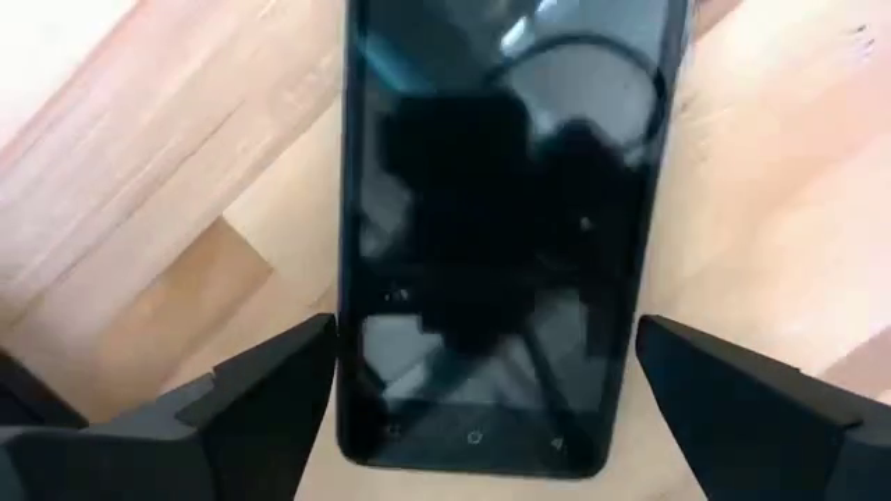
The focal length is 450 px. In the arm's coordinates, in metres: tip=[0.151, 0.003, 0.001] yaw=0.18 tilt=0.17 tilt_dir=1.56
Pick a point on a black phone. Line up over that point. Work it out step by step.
Black phone: at (501, 223)
Going straight down, the gripper lands at: (491, 333)
Error right in the image ≈ 0.001 m
Error up in the image ≈ 0.027 m
Image right, in the arm's axes = (cos(yaw), sin(yaw)) = (cos(0.18), sin(0.18)) = (0.984, 0.179)
Image up, in the arm's axes = (-sin(yaw), cos(yaw)) = (-0.179, 0.984)
Move = error right × image right + error up × image up = 0.001 × (0.984, 0.179) + 0.027 × (-0.179, 0.984) = (-0.004, 0.027) m
New position = tip + move = (0.151, 0.003) + (-0.004, 0.027) = (0.147, 0.030) m
Length of the move = √((-0.004)² + 0.027²) = 0.027 m
Lined up already (within 0.02 m)? 0.027 ≥ 0.02, so no
